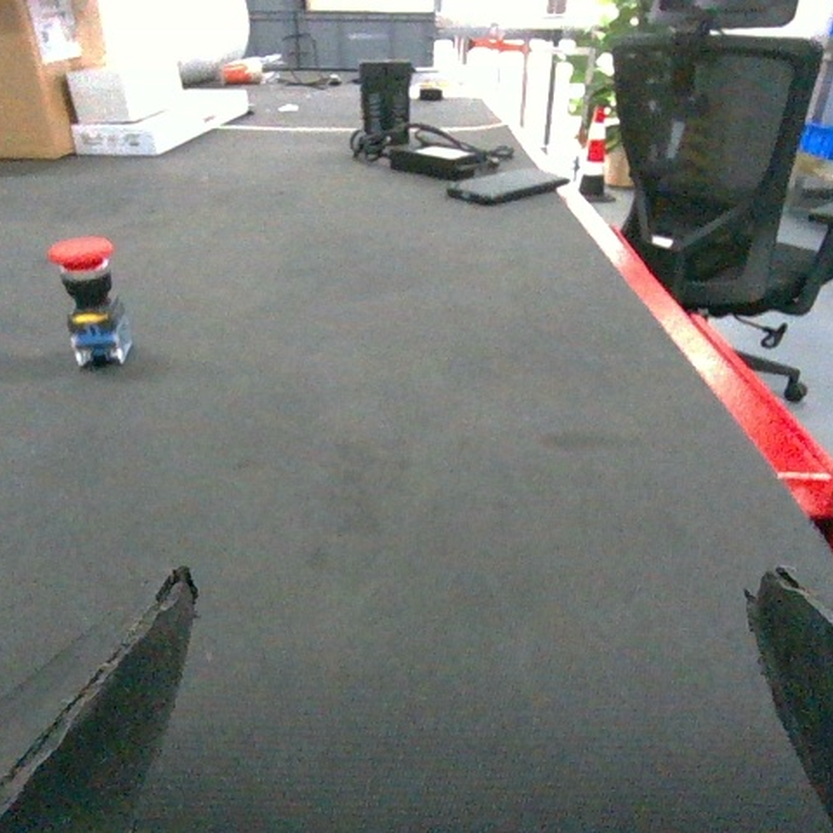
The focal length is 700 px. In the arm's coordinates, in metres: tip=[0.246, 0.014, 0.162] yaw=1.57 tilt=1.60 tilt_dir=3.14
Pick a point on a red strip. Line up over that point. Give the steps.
Red strip: pixel (785, 460)
Where the gripper would land: below the image
Offset right in the image: about 0.206 m
Offset up in the image: about 0.268 m
Image right, in the arm's axes = (cos(yaw), sin(yaw)) = (cos(1.57), sin(1.57)) = (0.001, 1.000)
Image up, in the arm's axes = (-sin(yaw), cos(yaw)) = (-1.000, 0.001)
Move = offset right * image right + offset up * image up = 0.206 * (0.001, 1.000) + 0.268 * (-1.000, 0.001) = (-0.268, 0.206) m
Goal = tip + move = (0.246, 0.014) + (-0.268, 0.206) = (-0.022, 0.220) m
Distance to move = sqrt((-0.268)^2 + 0.206^2) = 0.338 m
Lined up before moving (within 0.02 m)? 0.338 >= 0.02, so no
